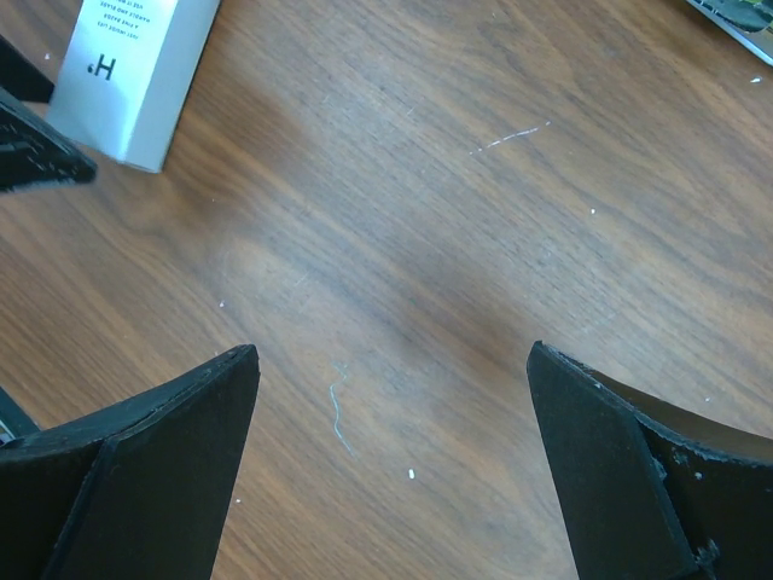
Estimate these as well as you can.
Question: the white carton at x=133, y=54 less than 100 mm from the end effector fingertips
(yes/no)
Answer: No.

